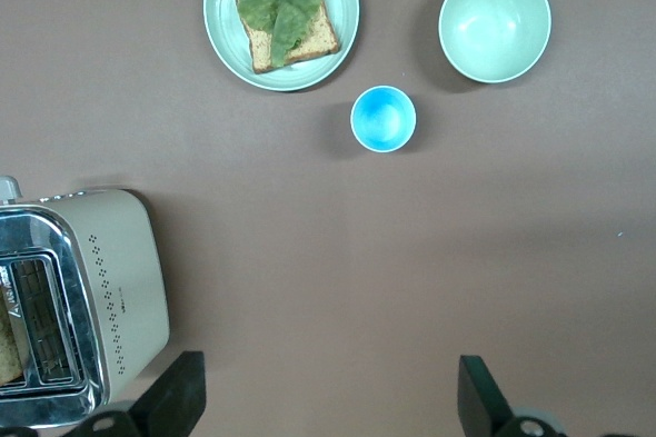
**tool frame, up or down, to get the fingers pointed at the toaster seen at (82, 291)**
Down.

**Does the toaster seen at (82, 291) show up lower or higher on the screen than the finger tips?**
Higher.

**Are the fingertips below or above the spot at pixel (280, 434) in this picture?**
Above.

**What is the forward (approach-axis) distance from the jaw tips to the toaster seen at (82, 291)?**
283 mm.

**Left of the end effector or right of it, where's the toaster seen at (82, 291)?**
Left.

